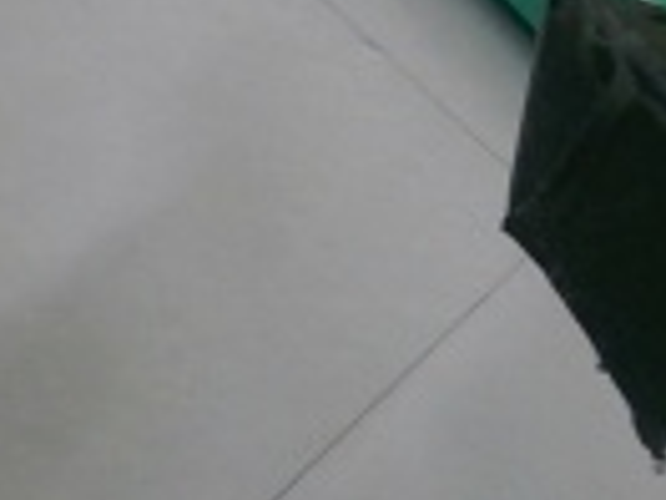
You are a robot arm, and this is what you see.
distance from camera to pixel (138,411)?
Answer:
13.6 cm
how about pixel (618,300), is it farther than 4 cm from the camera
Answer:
yes
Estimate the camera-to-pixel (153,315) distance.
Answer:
14.2 cm
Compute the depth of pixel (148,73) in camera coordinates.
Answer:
15.7 cm
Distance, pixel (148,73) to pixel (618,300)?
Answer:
8.2 cm
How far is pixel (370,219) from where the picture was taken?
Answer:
15.8 cm
